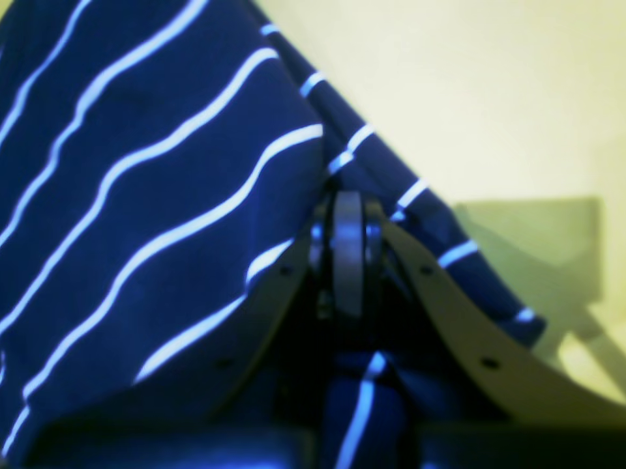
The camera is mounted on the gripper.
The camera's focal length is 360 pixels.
Seen from the camera, the spot at (x=556, y=271) lies at a depth of 10.3 cm.
Seen from the camera, the spot at (x=508, y=155) lies at a depth of 10.5 cm.
Seen from the camera, the spot at (x=546, y=156) lies at a depth of 10.1 cm.
Seen from the camera, the spot at (x=518, y=124) lies at a depth of 10.3 cm.
Seen from the camera, the spot at (x=405, y=258) lies at a depth of 8.9 cm.
Seen from the camera, the spot at (x=428, y=210) lies at a depth of 11.7 cm.
The camera sees the spot at (x=377, y=171) at a depth of 12.5 cm.
A straight line from the spot at (x=556, y=271) to the spot at (x=508, y=155) would be 3.9 cm long.
